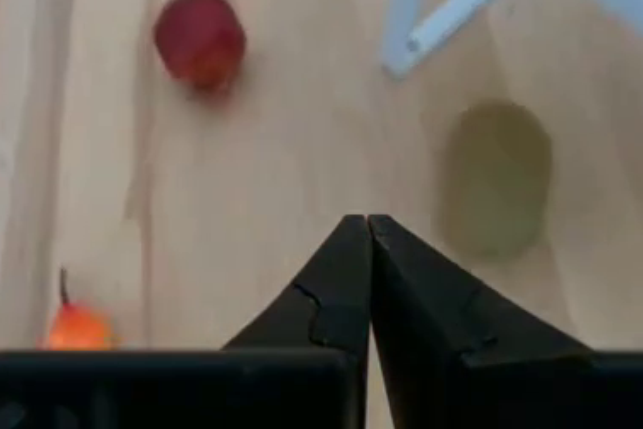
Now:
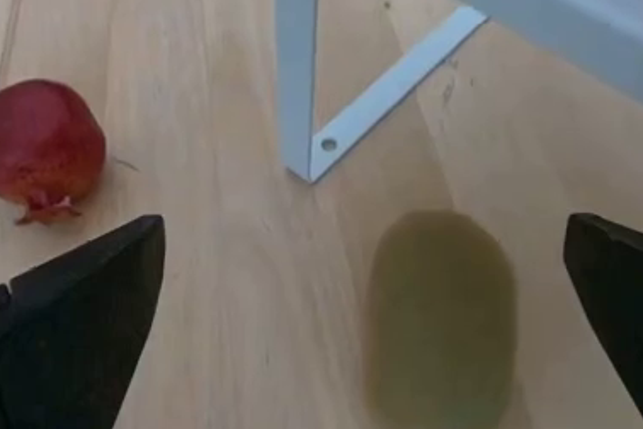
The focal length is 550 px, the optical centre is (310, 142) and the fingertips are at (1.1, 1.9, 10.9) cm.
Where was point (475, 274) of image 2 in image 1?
[526, 145]
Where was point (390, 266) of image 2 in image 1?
[465, 138]
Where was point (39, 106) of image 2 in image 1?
[208, 12]
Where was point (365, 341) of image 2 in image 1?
[438, 191]
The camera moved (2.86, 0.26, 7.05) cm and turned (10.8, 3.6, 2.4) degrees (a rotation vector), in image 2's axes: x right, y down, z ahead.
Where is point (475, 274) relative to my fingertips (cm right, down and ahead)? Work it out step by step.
Match in image 1: (526, 145)
Lens distortion: small
With the camera's turn undone = (526, 145) rotated by (-10.8, -3.6, -2.4) degrees = (492, 240)
Shift in y = 240 - 274 = -34 px
Pixels from centre = 240 - 142 = 98 px
Depth = (focal length * move down - pixels from centre * move ahead) / shift = (550 * 0.26 - 98 * 7.05) / (-34) = (143 - 690.9) / (-34) = -547.9 / (-34) = 16.1 cm
Right of the camera = (x - centre x) * depth / focal length = (475 - 310) * 16.1 / 550 = 4.8 cm
Down from the camera = (y - centre y) * depth / focal length = (274 - 142) * 16.1 / 550 = 3.9 cm
Offset = (right, down, depth) - fingertips = (4.8, 3.9, 16.1) - (1.1, 1.9, 10.9) = (3.7, 2.0, 5.2) cm
Between the fingers? no
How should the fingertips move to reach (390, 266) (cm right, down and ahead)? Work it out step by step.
Match in image 1: (465, 138)
Lens distortion: small
With the camera's turn undone = (465, 138) rotated by (-10.8, -3.6, -2.4) degrees = (432, 236)
Shift in x = 432 - 390 = 42 px
Pixels from centre = 432 - 310 = 122 px
Depth = (focal length * move right - pixels from centre * move ahead) / shift = (550 * 2.86 - 122 * 7.05) / 42 = (1573 - 860.1) / 42 = 712.9 / 42 = 17.0 cm
Right of the camera = (x - centre x) * depth / focal length = (390 - 310) * 17.0 / 550 = 2.5 cm
Down from the camera = (y - centre y) * depth / focal length = (266 - 142) * 17.0 / 550 = 3.8 cm
Offset = (right, down, depth) - fingertips = (2.5, 3.8, 17.0) - (1.1, 1.9, 10.9) = (1.4, 1.9, 6.1) cm
Between the fingers? no
